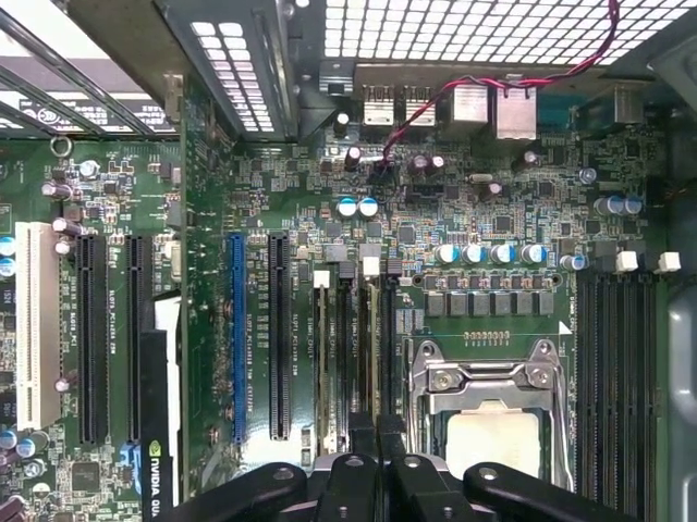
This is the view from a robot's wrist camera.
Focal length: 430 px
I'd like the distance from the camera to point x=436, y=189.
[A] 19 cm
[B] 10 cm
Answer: A
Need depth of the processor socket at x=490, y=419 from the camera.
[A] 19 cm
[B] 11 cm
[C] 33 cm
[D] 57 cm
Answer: A
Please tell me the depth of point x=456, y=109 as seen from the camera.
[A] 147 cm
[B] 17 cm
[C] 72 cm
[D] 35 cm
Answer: B
